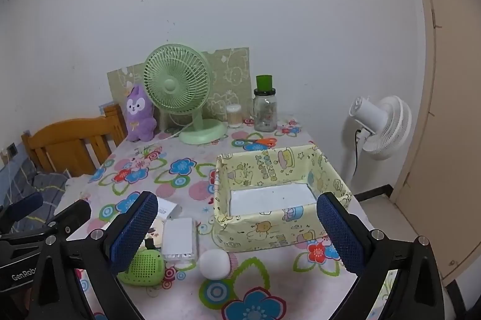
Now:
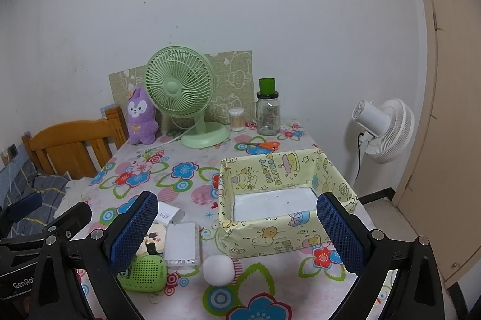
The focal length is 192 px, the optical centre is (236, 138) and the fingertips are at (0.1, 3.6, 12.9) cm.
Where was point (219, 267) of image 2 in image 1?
[215, 261]
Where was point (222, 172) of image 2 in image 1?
[218, 168]
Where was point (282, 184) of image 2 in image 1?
[277, 180]
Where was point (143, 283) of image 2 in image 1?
[141, 277]
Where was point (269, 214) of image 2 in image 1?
[264, 209]
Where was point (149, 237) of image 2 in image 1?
[147, 233]
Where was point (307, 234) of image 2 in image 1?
[301, 229]
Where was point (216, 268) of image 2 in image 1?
[213, 262]
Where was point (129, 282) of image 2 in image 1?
[128, 276]
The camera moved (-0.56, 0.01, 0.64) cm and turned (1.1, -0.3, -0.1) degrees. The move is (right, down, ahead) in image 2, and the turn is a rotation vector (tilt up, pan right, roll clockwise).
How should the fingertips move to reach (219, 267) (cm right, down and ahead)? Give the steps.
Match in image 1: (215, 261)
Lens distortion: too large to triangulate
Depth ~ 23.3 cm
Right of the camera ~ -2.6 cm
Down from the camera ~ 18.8 cm
From the fingertips = (right, down, depth) - fingertips = (-2.6, 18.8, 23.3) - (0.1, 3.6, 12.9) = (-2.7, 15.2, 10.4) cm
Between the fingers? no
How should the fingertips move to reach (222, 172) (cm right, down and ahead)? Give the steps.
Match in image 1: (218, 168)
Lens distortion: small
Without the rotation = (218, 168) rotated by (-1.1, 0.3, 0.1) degrees = (219, 172)
Disparity in x = 219 - 222 = -3 px, too small to triangulate
Depth ~ 31.1 cm
Right of the camera = (x - centre x) * depth / focal length = (222 - 236) * 31.1 / 192 = -2.3 cm
Down from the camera = (y - centre y) * depth / focal length = (172 - 138) * 31.1 / 192 = 5.5 cm
From the fingertips = (right, down, depth) - fingertips = (-2.3, 5.5, 31.1) - (0.1, 3.6, 12.9) = (-2.4, 1.9, 18.2) cm
Between the fingers? no
